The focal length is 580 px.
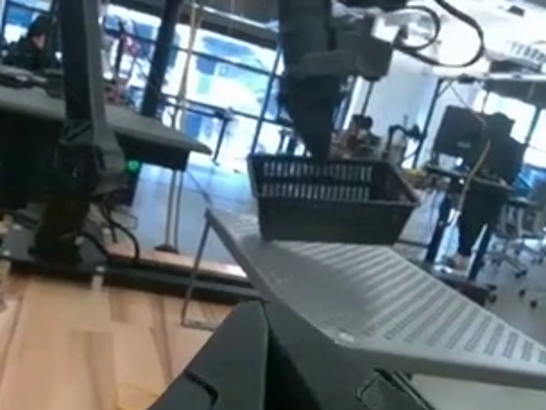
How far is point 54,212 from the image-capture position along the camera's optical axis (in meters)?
0.66

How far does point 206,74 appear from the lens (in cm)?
468.5

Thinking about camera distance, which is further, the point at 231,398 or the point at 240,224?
the point at 240,224

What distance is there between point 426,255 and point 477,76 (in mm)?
1621

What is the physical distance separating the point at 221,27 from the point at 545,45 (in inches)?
105.91

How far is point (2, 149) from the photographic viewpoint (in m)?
1.08

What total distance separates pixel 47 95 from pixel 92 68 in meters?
0.64

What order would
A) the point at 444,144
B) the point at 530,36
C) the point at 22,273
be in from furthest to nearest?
the point at 530,36, the point at 444,144, the point at 22,273

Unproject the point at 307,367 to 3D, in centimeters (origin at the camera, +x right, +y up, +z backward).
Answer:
(0.4, -2.2, -7.7)

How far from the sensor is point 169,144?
121.8 centimetres

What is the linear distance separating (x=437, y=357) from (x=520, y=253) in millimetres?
5137

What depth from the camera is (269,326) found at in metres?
0.09

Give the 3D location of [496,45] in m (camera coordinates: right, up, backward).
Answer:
(1.845, 1.322, -5.079)

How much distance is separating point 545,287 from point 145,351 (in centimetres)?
504.7

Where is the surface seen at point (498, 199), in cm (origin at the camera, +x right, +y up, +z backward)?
(164.1, 3.4, -444.6)

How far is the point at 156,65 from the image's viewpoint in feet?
5.60

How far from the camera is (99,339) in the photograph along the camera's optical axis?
549mm

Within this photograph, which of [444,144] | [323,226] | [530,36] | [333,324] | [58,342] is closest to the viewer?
[333,324]

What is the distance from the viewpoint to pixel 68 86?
0.65m

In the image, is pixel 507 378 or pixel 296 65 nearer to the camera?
pixel 507 378

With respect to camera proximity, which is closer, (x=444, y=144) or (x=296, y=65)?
(x=296, y=65)

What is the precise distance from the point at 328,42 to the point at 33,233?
42.8 centimetres

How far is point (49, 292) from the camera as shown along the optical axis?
623 millimetres
